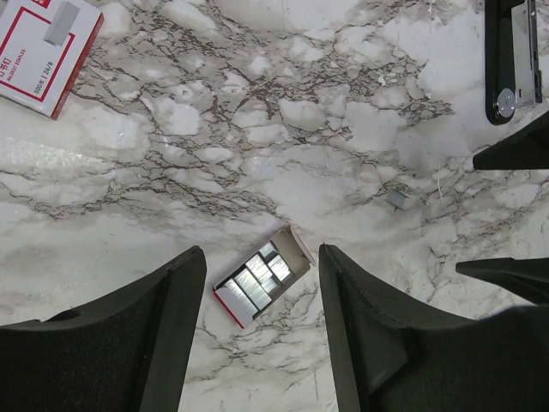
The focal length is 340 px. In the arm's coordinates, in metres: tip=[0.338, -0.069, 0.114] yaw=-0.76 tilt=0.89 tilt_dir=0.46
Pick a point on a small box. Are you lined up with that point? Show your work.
Small box: pixel (268, 270)
Spot straight below the gripper: (211, 229)
Gap right in the image ≈ 0.041 m
Gap up in the image ≈ -0.033 m
Image right, in the arm's axes = (cos(yaw), sin(yaw)) = (cos(-0.76), sin(-0.76)) = (0.725, -0.689)
Image up, in the arm's axes = (-sin(yaw), cos(yaw)) = (0.689, 0.725)
Move = gap right × image right + gap up × image up = 0.041 × (0.725, -0.689) + (-0.033) × (0.689, 0.725) = (0.007, -0.052) m
Goal = tip + move = (0.338, -0.069) + (0.007, -0.052) = (0.345, -0.121) m
Length of the move = √(0.007² + (-0.052)²) = 0.052 m
Lined up (within 0.02 m)? 0.052 ≥ 0.02, so no
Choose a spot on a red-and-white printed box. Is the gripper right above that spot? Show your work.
Red-and-white printed box: pixel (48, 36)
Spot straight below the gripper: (211, 229)
Gap right in the image ≈ -0.092 m
Gap up in the image ≈ 0.113 m
Image right, in the arm's axes = (cos(yaw), sin(yaw)) = (cos(-0.76), sin(-0.76)) = (0.725, -0.689)
Image up, in the arm's axes = (-sin(yaw), cos(yaw)) = (0.689, 0.725)
Move = gap right × image right + gap up × image up = -0.092 × (0.725, -0.689) + 0.113 × (0.689, 0.725) = (0.011, 0.145) m
Goal = tip + move = (0.338, -0.069) + (0.011, 0.145) = (0.349, 0.076) m
Length of the move = √(0.011² + 0.145²) = 0.145 m
Lined up (within 0.02 m)? 0.145 ≥ 0.02, so no
